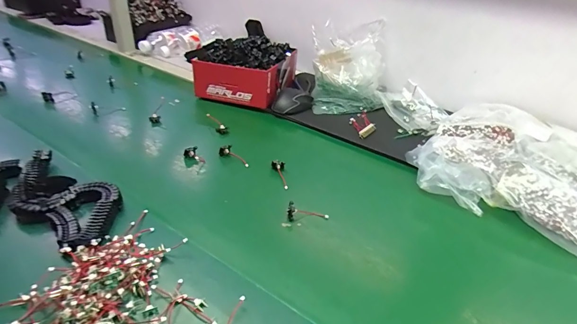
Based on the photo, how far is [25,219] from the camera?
47.1 centimetres

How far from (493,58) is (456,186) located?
1.288 ft

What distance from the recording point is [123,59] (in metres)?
1.05

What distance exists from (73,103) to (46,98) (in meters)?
0.06

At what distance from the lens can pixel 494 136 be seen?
2.165ft

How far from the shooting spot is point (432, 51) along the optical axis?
0.86m

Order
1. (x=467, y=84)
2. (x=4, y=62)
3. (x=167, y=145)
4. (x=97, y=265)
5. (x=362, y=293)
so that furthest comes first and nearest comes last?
(x=4, y=62), (x=467, y=84), (x=167, y=145), (x=362, y=293), (x=97, y=265)

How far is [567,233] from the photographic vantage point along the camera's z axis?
517 mm

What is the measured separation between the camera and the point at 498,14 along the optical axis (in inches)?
29.84

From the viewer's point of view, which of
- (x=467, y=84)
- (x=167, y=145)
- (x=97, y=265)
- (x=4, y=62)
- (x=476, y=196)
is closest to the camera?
(x=97, y=265)

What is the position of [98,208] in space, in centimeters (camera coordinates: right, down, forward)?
(-26.5, 6.5, 48.9)

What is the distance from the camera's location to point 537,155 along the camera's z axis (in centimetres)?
60.2

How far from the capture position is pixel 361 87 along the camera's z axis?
85.1 cm

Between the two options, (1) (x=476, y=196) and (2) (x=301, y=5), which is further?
(2) (x=301, y=5)

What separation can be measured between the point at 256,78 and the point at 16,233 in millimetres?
522

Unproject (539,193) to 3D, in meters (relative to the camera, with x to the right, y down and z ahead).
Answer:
(0.387, 0.048, 0.541)

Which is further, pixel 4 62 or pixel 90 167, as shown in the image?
pixel 4 62

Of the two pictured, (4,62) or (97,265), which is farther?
(4,62)

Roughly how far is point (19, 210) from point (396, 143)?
2.137 feet

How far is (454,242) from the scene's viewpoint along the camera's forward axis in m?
0.60

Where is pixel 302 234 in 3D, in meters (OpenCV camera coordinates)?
(0.026, 0.135, 0.660)

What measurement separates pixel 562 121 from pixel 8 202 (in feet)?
3.41

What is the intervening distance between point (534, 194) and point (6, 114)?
110.7 centimetres
